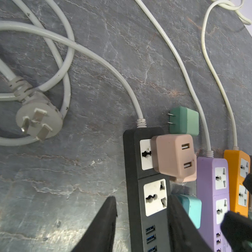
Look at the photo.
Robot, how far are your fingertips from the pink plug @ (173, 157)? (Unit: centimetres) 6.4 centimeters
